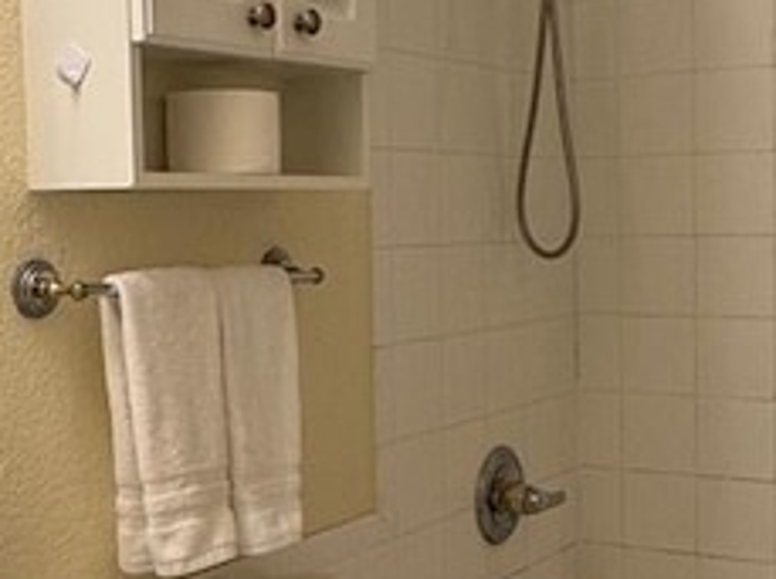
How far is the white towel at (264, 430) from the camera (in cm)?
176.9
